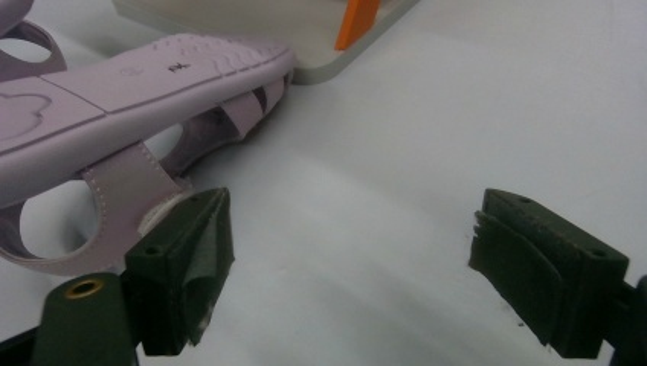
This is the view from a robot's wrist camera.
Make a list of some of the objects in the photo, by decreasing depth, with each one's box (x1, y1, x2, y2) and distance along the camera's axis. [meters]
beige plastic tray: [113, 0, 418, 84]; 0.246 m
orange plastic object: [336, 0, 380, 50]; 0.213 m
pink sandal: [0, 34, 295, 276]; 0.111 m

